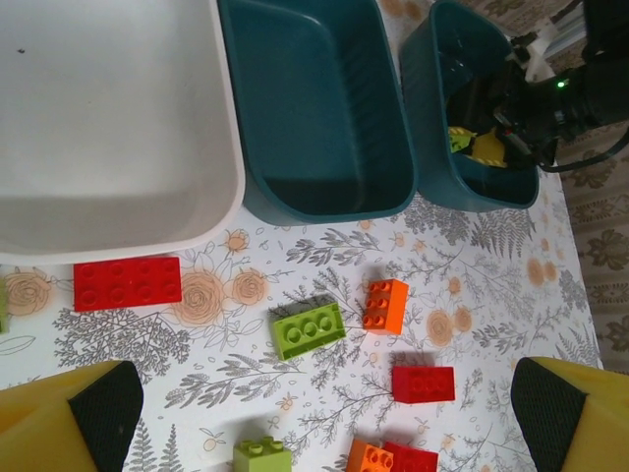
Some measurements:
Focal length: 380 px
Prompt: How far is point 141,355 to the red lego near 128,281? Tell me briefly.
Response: Approximately 5.3 cm.

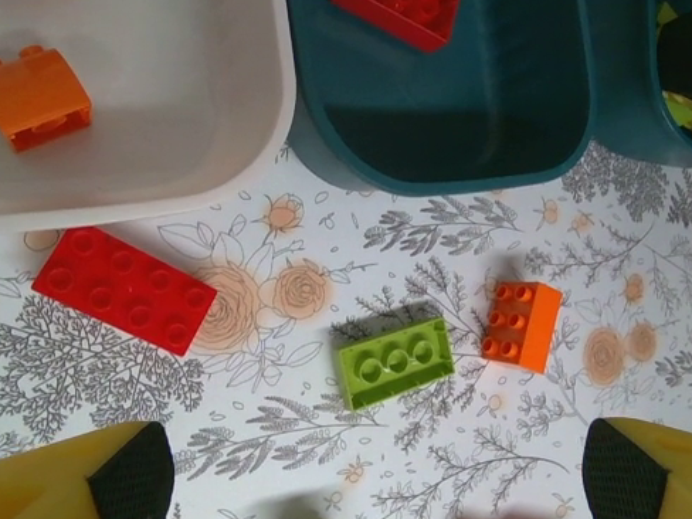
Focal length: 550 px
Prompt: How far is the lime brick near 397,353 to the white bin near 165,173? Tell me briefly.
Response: Approximately 14.4 cm.

